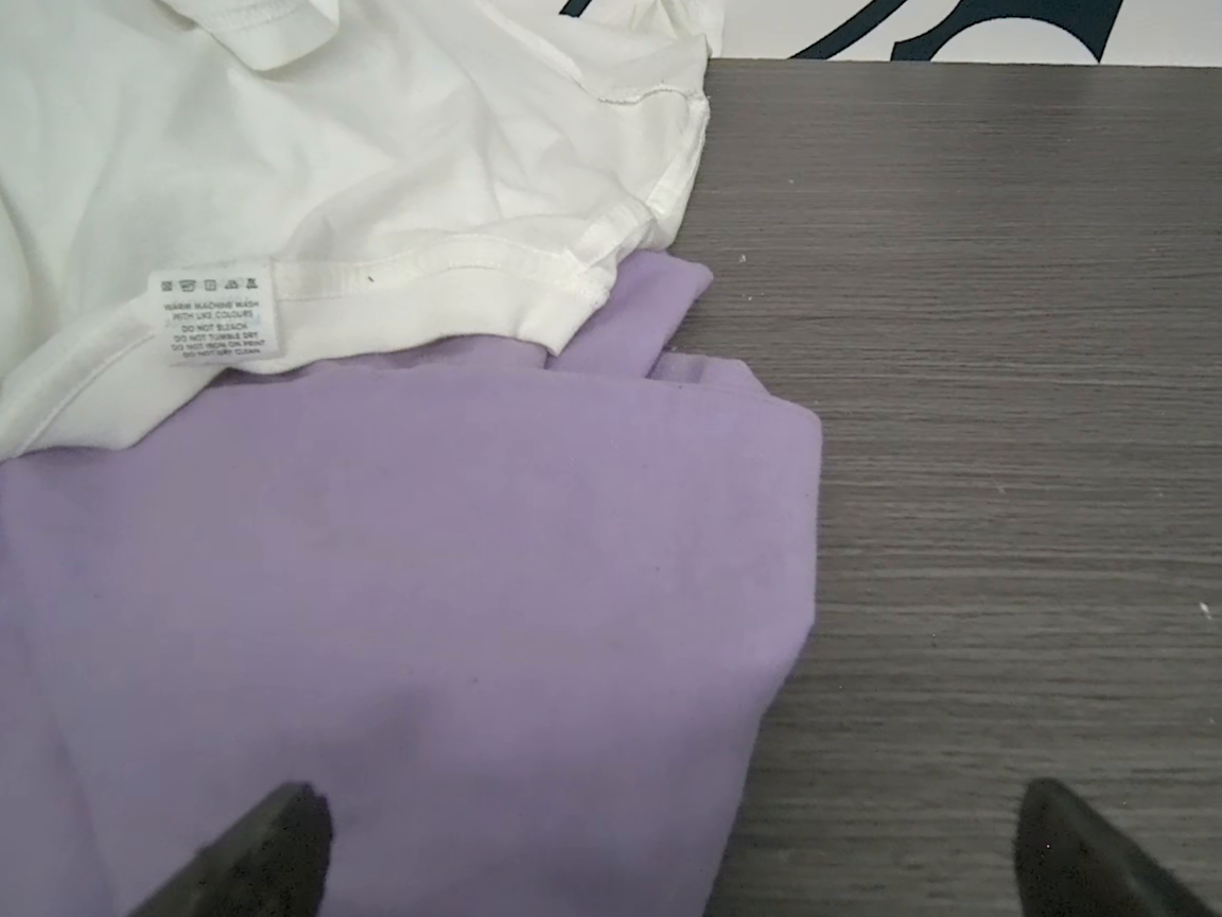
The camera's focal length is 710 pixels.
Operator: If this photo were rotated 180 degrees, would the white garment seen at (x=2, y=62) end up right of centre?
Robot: yes
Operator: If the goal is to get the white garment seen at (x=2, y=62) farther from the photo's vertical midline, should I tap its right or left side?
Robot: right
